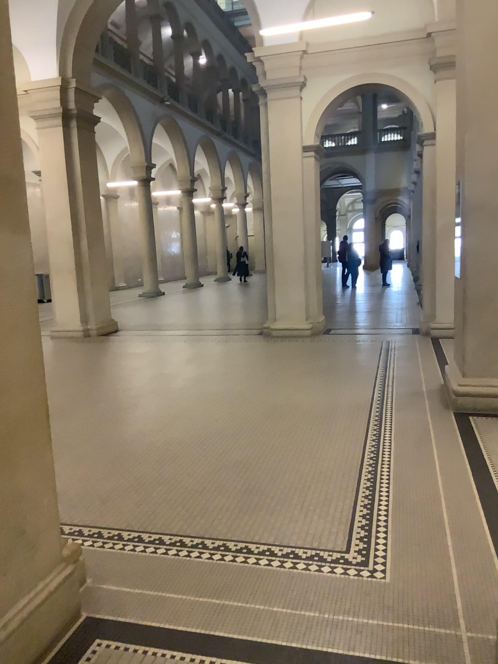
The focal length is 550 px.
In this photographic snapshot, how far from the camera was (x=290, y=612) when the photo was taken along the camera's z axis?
7.68 ft

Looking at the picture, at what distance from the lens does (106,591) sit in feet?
8.31

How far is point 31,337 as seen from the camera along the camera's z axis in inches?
83.0

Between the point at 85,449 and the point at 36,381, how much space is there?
7.96 feet

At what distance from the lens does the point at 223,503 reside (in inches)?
133

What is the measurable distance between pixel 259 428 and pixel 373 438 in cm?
96

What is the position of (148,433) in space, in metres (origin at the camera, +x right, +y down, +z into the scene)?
(-0.85, 0.92, 4.66)

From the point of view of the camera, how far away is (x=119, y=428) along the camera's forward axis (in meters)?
4.81

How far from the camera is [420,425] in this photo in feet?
14.9

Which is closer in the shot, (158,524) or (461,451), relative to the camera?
(158,524)

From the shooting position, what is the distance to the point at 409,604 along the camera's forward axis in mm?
2355

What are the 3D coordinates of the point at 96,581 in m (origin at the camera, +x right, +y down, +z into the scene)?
(-0.72, 1.22, 2.62)

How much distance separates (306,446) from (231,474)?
724mm

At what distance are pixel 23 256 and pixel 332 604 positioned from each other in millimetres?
1933

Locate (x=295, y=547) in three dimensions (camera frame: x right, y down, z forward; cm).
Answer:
(25, 115, 285)

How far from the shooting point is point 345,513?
10.4 feet

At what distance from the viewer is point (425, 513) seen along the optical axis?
3115 millimetres

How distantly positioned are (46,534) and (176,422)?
8.75ft

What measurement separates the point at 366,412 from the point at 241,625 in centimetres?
291
